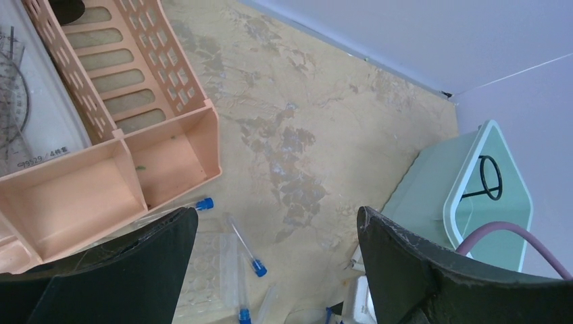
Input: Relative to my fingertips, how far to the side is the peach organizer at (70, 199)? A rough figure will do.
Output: left by 18 cm
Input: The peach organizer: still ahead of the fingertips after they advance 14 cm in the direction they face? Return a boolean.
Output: false
